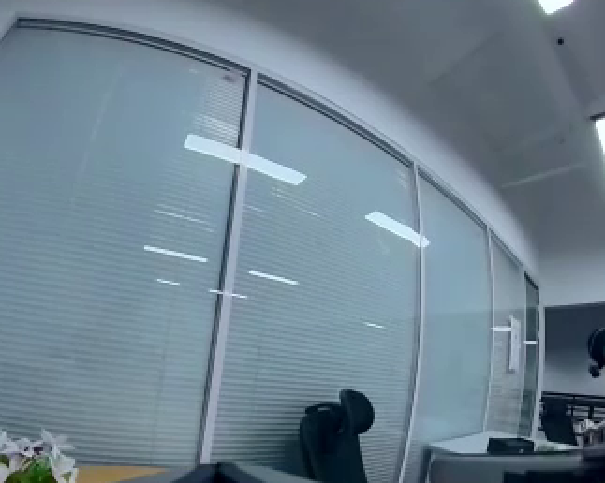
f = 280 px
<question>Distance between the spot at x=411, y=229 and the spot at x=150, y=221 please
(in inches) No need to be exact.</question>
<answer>Approx. 52 inches.</answer>
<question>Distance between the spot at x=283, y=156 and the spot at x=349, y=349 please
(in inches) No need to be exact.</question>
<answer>Approx. 32 inches.</answer>
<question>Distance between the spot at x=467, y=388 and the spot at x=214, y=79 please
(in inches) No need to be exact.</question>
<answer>Approx. 87 inches.</answer>
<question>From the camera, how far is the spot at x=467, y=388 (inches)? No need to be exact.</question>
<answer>Approx. 67 inches.</answer>
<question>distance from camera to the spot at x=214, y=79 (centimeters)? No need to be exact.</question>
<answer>Approx. 115 centimeters.</answer>
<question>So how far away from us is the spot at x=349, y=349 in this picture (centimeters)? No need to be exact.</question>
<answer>Approx. 113 centimeters.</answer>
